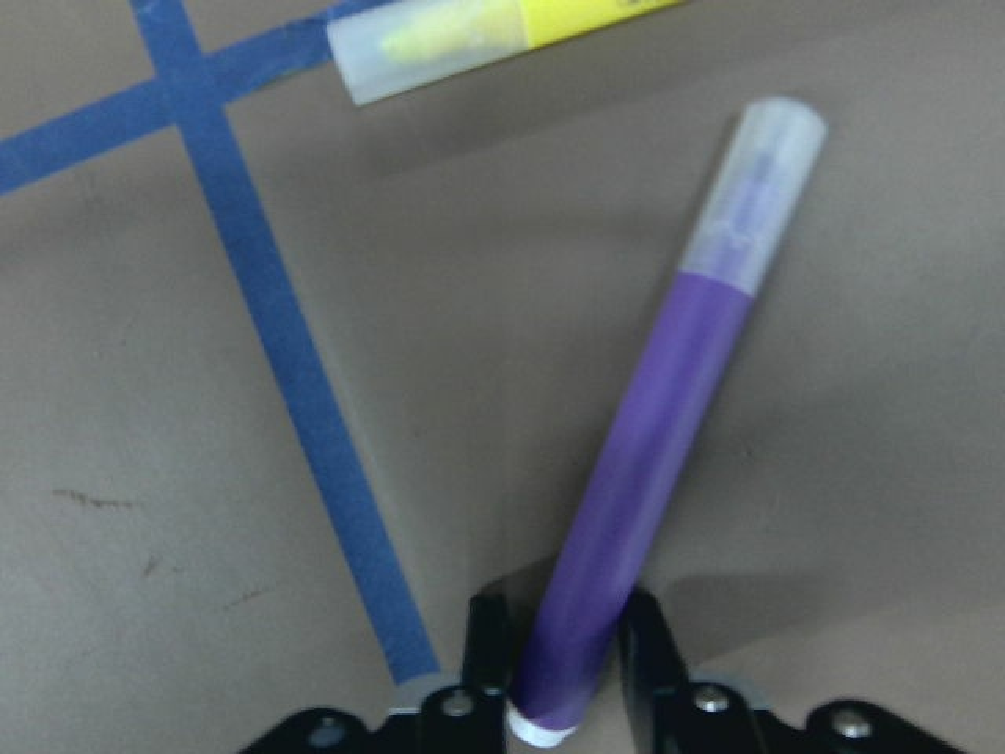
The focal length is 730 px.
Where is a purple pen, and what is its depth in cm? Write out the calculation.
Position in the image: (776, 145)
Endpoints: (621, 404), (695, 435)
Size in the image = √((695 − 621)² + (435 − 404)²) = 80 px
Real size ≈ 1.6 cm
Depth = focal length × real size ÷ size in the image = 730 × 1.6 ÷ 80 = 14.6 cm
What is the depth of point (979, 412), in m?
0.151
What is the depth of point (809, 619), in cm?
15.3
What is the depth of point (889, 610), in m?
0.153
